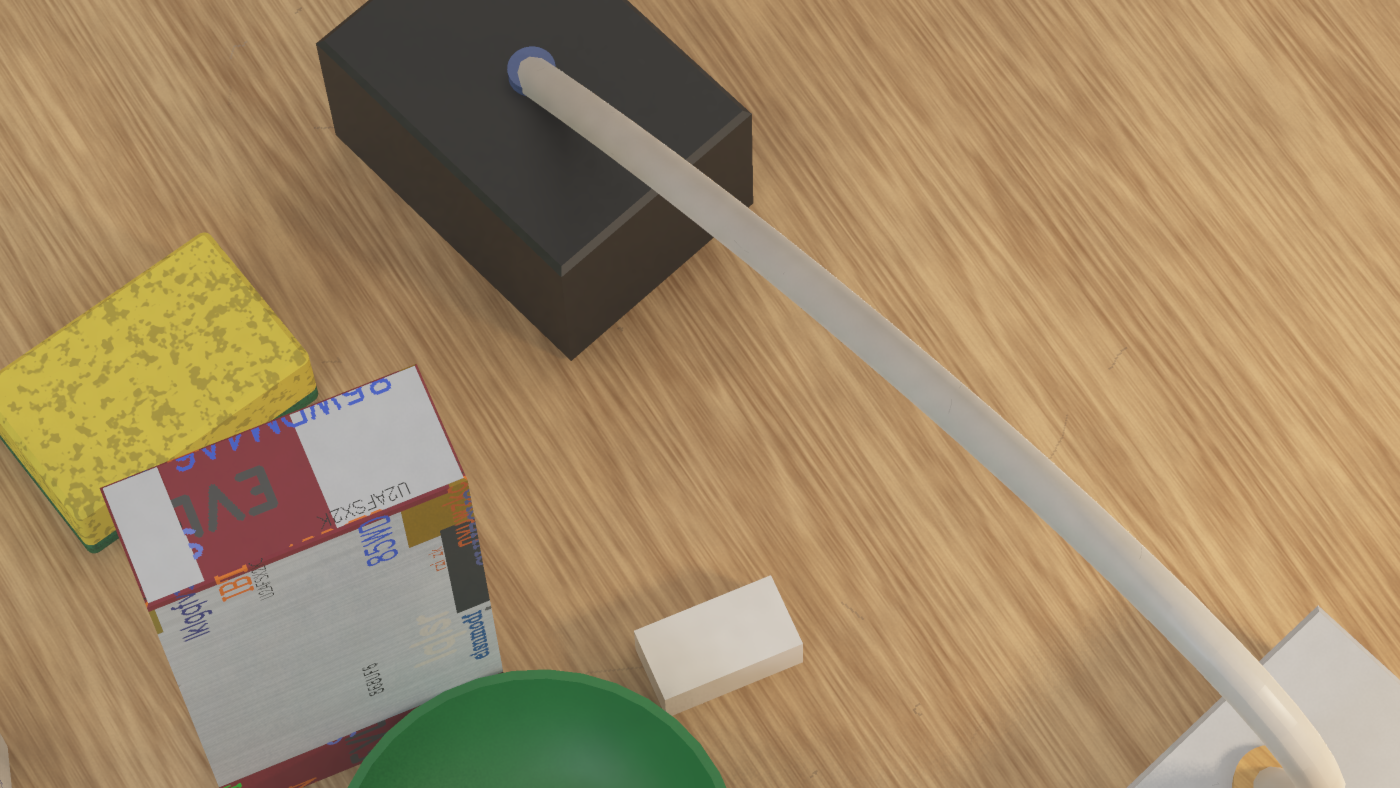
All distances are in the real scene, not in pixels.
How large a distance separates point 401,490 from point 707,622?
18.3cm

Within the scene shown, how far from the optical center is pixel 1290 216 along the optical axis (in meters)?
1.319

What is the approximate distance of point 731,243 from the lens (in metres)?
1.147

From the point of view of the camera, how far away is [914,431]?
1291 mm

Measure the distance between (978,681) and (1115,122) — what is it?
20.1cm

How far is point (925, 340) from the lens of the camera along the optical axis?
1.303 m

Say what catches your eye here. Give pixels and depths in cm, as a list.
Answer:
- block (718, 646): 124.5 cm
- box (312, 580): 110.8 cm

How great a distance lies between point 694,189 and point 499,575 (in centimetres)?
16.9

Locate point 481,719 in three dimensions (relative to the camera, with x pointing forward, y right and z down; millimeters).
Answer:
(1231, -66, 99)

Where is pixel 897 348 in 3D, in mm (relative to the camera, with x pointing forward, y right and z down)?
(1087, 53, -12)

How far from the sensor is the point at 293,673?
1.161m

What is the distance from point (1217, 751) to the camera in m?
1.192

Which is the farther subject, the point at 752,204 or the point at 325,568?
the point at 752,204

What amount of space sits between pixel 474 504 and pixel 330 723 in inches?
4.16

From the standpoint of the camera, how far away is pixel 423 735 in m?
1.225

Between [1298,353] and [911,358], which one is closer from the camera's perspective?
[911,358]

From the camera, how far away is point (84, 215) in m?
1.328

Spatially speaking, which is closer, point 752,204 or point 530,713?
point 530,713
